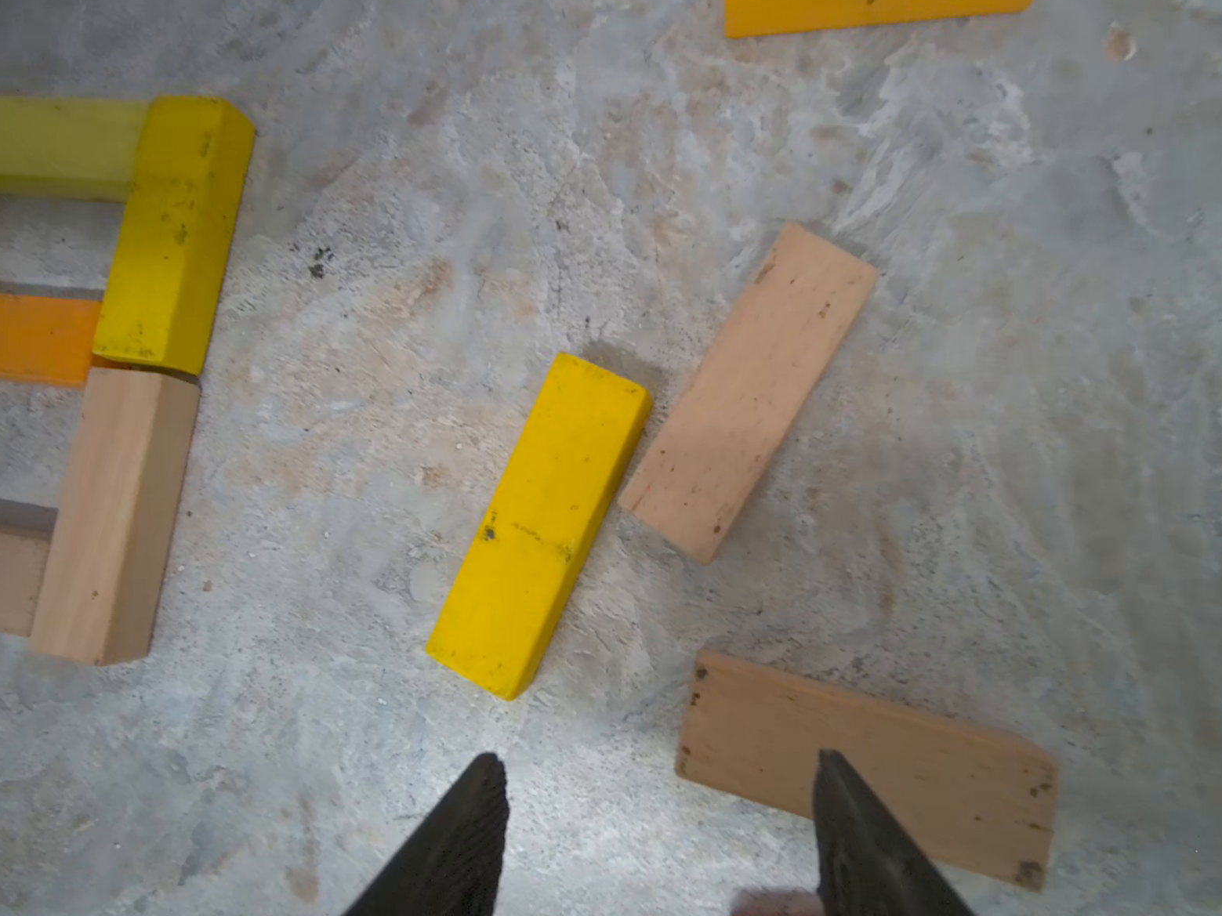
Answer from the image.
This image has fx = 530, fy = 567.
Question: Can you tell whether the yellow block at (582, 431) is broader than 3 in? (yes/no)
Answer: no

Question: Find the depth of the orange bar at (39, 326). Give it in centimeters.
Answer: roughly 18.7 cm

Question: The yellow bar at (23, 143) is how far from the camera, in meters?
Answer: roughly 0.197 m

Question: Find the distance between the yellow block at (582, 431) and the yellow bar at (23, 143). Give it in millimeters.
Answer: roughly 242 mm

